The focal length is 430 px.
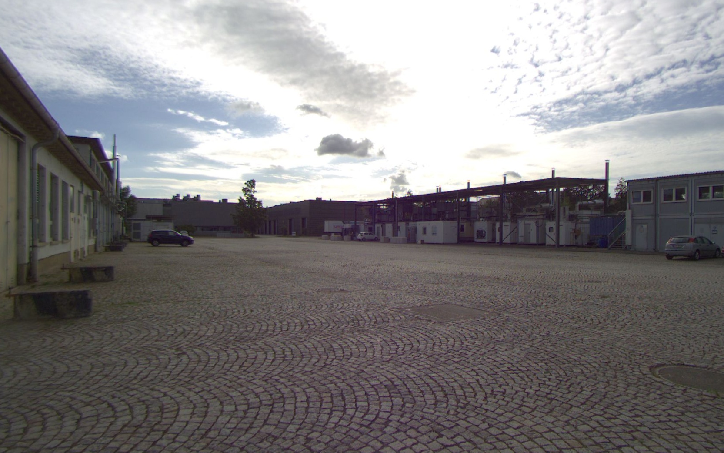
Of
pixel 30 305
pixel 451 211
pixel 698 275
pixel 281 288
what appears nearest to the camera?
pixel 30 305

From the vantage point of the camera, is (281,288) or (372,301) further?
(281,288)

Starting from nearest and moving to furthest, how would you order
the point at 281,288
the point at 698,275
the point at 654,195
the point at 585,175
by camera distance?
the point at 281,288 → the point at 698,275 → the point at 654,195 → the point at 585,175

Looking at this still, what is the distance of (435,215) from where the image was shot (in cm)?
6562

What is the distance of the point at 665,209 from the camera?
33253 millimetres

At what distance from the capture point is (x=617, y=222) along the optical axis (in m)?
40.4

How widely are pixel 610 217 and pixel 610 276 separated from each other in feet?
103

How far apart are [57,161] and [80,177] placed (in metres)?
7.00

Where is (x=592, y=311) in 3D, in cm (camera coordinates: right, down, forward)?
(416, 147, 757)

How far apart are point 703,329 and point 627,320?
1005 millimetres

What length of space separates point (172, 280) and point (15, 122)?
516cm

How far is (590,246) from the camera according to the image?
1401 inches

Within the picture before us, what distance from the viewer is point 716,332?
20.1 ft

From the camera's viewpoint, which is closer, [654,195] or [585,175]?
[654,195]

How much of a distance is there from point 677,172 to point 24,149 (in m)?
39.2

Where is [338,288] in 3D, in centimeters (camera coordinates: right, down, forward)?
(-58, 150, 1085)

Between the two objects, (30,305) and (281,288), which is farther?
(281,288)

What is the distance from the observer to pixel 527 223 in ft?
159

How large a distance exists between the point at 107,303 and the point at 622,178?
3931cm

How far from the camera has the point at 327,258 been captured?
71.0 ft

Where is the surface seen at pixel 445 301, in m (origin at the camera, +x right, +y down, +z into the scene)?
(1.65, 1.43, 8.36)

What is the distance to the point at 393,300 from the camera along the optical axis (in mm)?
8803

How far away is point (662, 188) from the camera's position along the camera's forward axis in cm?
3429
